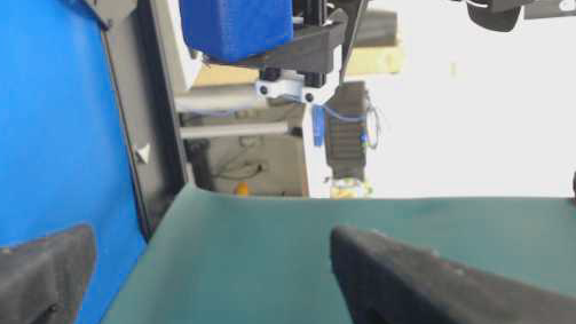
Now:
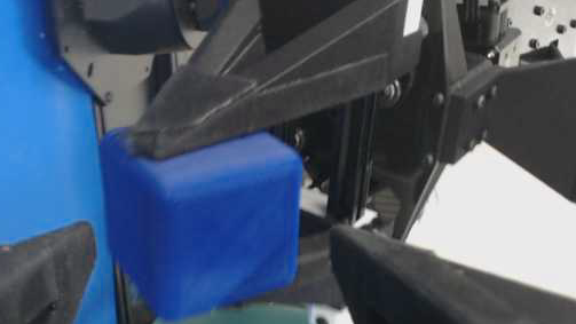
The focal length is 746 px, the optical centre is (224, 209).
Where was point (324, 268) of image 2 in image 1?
[306, 50]
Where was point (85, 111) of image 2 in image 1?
[93, 37]
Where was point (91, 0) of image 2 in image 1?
out of view
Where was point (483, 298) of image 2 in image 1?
on the gripper
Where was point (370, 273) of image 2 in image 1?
on the gripper
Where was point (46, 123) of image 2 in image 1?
[68, 44]
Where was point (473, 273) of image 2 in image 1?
on the gripper
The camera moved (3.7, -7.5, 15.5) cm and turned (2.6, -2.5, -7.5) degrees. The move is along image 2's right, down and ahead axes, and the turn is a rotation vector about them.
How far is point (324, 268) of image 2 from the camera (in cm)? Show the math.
In image 1: (306, 50)
Lens distortion: small
Corrected for the turn = (306, 50) rotated by (-2.6, 2.5, 7.5) degrees = (356, 98)
Shift in y = 98 − 268 = -170 px
Pixels from centre = 98 − 209 = -111 px
Depth = (focal length × move down − pixels from centre × move ahead) / shift = (746 × (-7.5) − (-111) × 15.5) / (-170) = (-5595 − (-1720.5)) / (-170) = -3874.5 / (-170) = 22.8 cm
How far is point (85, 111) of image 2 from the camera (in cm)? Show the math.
In image 1: (93, 37)
Lens distortion: small
Corrected for the turn = (93, 37) rotated by (-2.6, 2.5, 7.5) degrees = (148, 60)
Shift in x = 148 − 85 = 63 px
Pixels from centre = 148 − 224 = -76 px
Depth = (focal length × move right − pixels from centre × move ahead) / shift = (746 × 3.7 − (-76) × 15.5) / 63 = (2760.2 − (-1178)) / 63 = 3938.2 / 63 = 62.5 cm
